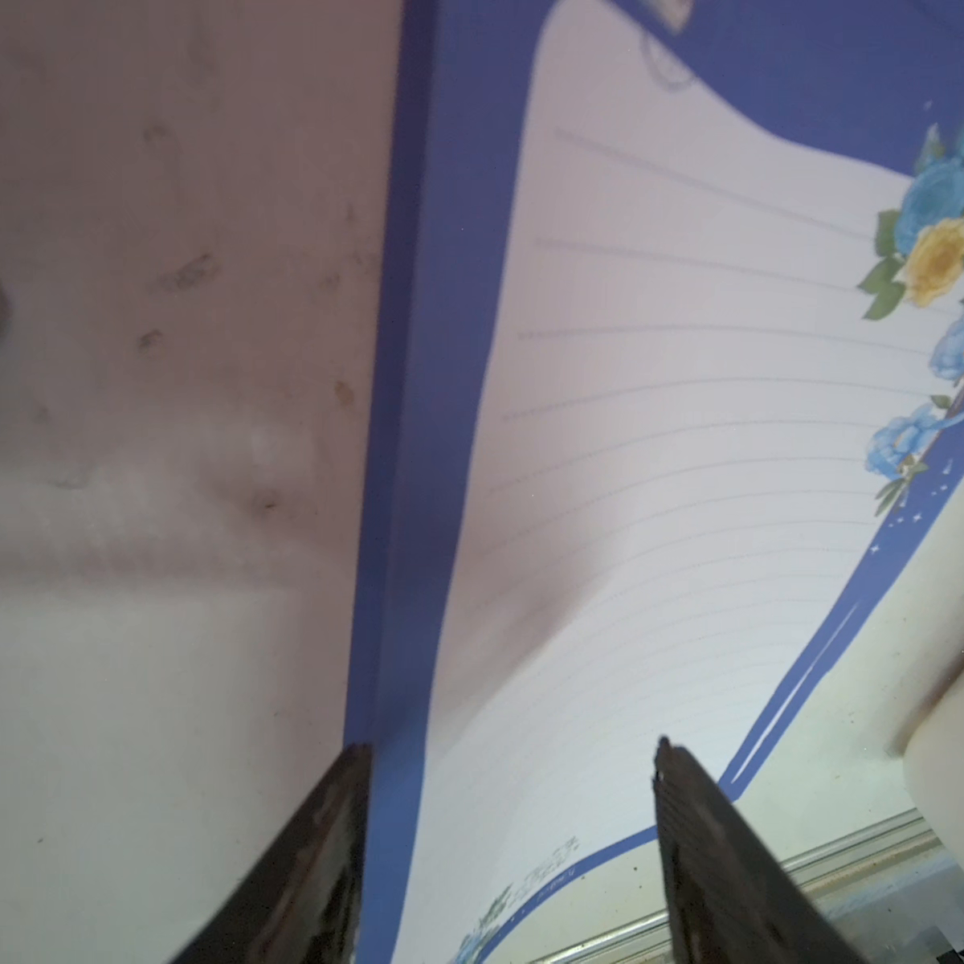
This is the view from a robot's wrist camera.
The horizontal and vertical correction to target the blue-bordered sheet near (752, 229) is 4.3cm right and 8.1cm up.
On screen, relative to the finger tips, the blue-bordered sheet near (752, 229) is higher.
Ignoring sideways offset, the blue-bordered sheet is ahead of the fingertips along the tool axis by 4.1cm.
